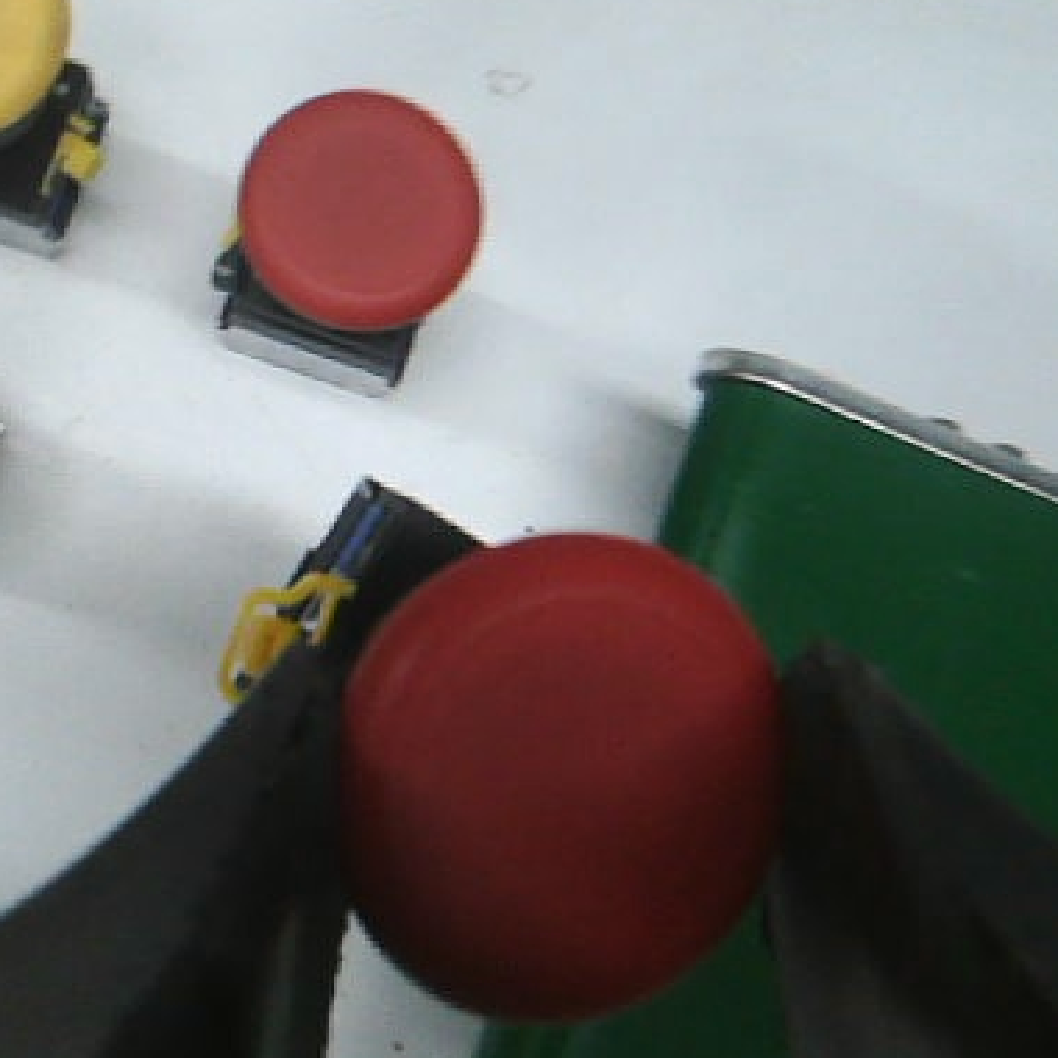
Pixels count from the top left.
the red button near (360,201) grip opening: 37 millimetres.
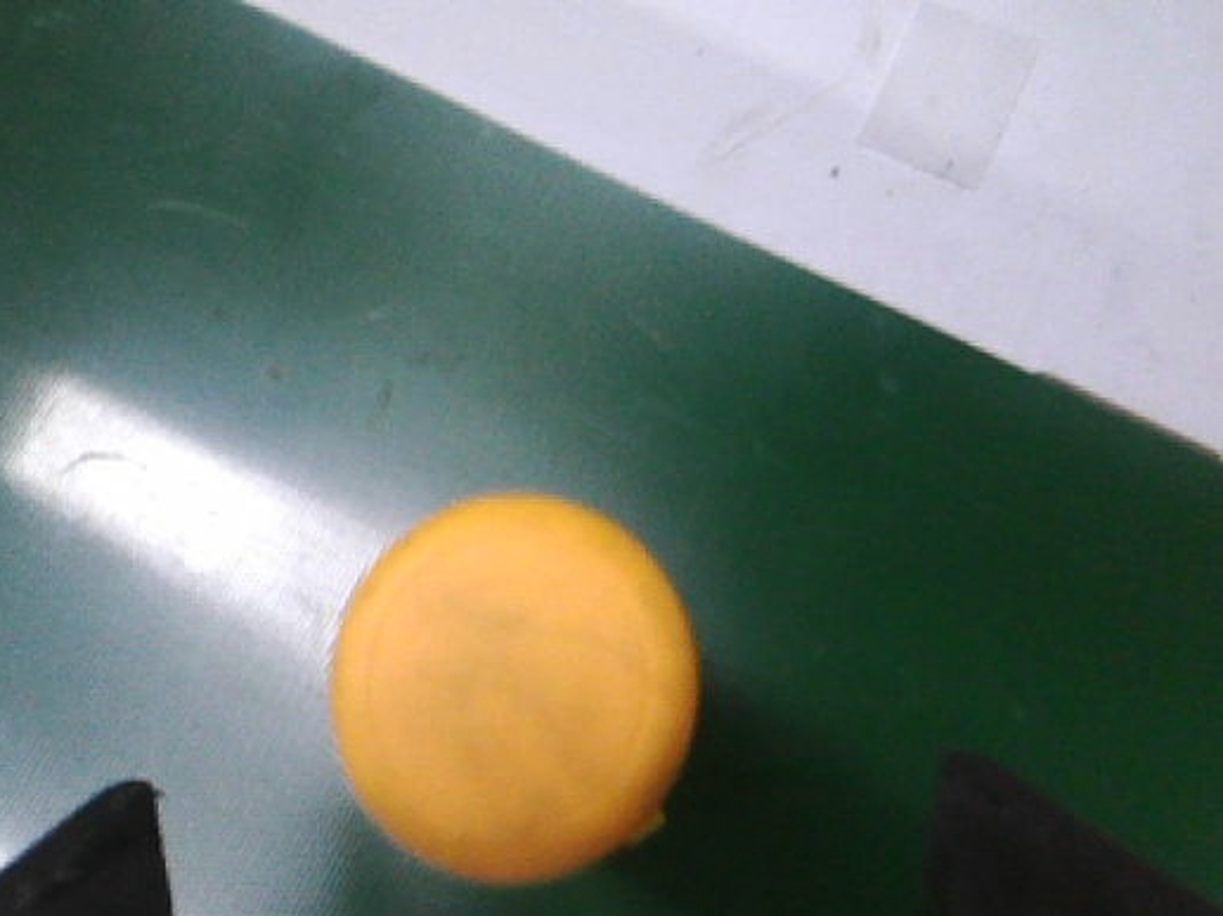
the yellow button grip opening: 37 millimetres.
